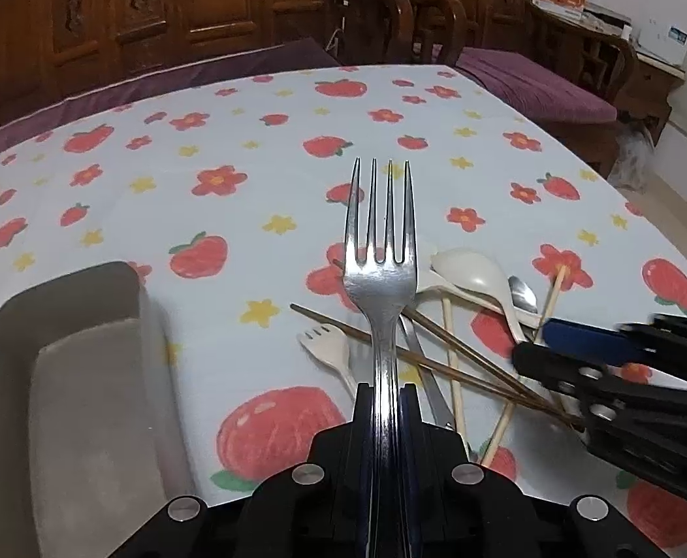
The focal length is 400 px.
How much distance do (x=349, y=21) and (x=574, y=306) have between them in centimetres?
96.3

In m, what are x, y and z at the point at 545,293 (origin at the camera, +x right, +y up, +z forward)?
(0.162, -0.010, 0.293)

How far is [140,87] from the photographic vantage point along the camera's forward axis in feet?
2.95

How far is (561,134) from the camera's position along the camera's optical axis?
0.94 meters

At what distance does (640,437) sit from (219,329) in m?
0.25

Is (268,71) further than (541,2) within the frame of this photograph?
No

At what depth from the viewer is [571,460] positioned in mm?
199

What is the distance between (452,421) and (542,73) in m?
1.27

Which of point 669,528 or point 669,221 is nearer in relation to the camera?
point 669,528

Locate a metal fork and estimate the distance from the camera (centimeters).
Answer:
(381, 270), 14.3 centimeters

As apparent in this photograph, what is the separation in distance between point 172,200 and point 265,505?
35.0 cm

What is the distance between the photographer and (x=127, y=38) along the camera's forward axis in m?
0.93

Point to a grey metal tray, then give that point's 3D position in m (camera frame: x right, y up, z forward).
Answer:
[74, 374], at (-0.188, -0.062, 0.227)

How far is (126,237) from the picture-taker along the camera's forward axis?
0.33 m

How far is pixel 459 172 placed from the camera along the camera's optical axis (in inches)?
16.09

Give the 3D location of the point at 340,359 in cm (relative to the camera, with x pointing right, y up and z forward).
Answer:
(-0.2, -5.0, 24.9)

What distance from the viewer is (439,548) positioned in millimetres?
62

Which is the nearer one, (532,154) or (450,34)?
(532,154)

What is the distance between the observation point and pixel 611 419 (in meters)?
0.11
